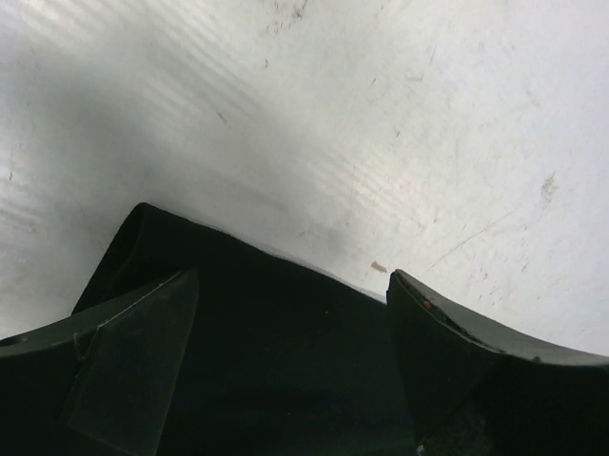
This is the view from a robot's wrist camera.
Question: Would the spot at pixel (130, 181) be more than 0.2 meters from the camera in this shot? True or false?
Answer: False.

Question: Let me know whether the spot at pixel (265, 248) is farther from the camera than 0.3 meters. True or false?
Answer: False.

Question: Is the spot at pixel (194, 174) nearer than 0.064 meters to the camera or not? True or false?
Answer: False.

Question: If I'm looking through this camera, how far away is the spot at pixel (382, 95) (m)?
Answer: The depth is 0.160 meters.

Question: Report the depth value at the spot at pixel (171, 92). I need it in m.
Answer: 0.126 meters from the camera.

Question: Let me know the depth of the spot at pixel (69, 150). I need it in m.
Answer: 0.119 meters.

